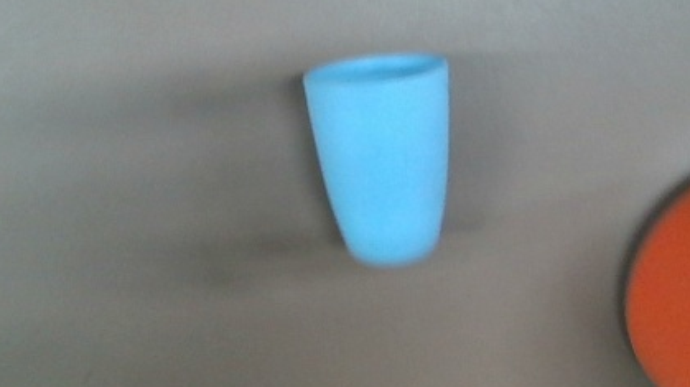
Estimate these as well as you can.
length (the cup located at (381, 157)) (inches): 5
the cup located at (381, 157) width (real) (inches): 3
